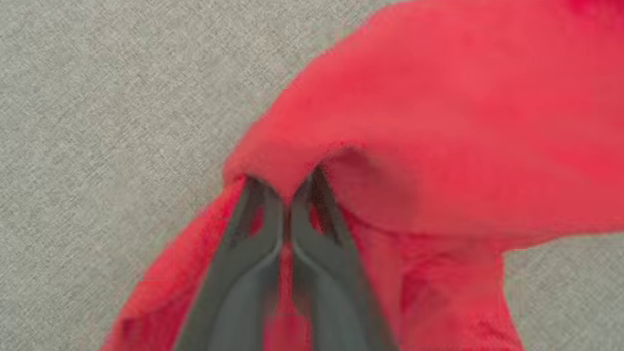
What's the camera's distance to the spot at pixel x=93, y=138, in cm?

around 21.8 cm

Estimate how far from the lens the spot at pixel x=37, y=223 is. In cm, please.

around 21.8 cm

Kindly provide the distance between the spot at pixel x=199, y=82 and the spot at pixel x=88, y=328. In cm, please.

around 12.5 cm

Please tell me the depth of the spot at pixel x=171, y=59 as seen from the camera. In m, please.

around 0.222 m

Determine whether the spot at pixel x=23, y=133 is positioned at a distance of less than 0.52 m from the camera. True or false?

true

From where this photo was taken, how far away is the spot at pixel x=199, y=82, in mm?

around 223 mm

